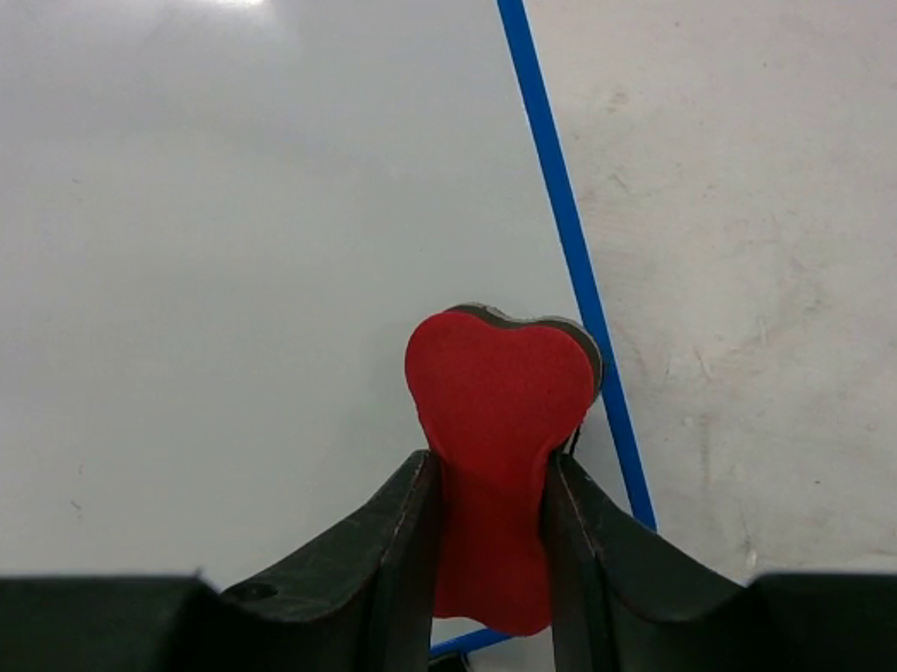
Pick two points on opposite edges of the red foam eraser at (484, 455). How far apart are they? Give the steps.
True size ~ 6.6 cm
Opposite edges: (451, 616), (512, 320)
Apparent size = sqrt((512 - 451)**2 + (616 - 320)**2) = 302 px
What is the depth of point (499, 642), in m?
0.212
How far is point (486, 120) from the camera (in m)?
0.163
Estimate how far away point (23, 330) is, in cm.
16.3
